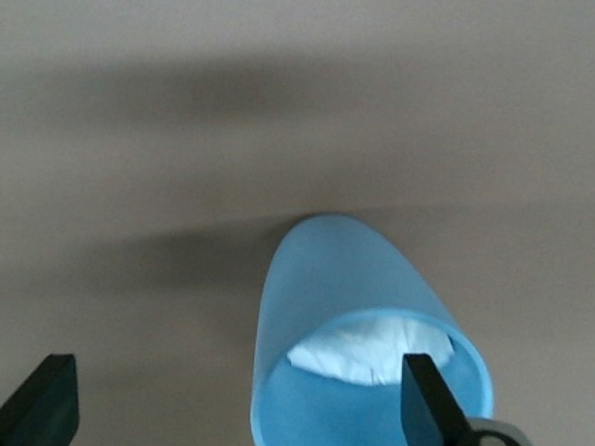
### Would the jaws have to travel up or down in the wrist-cam image to be aimed directly at the greyer blue cup at (325, 435)?
(A) up
(B) down
B

### How much more must the gripper move forward for its fingers to be level with the greyer blue cup at (325, 435)?
(A) 2.2 centimetres
(B) 1.0 centimetres
(C) 4.8 centimetres
C

### Side of the greyer blue cup at (325, 435) with respect to the end effector: left or right?
(A) left
(B) right
B

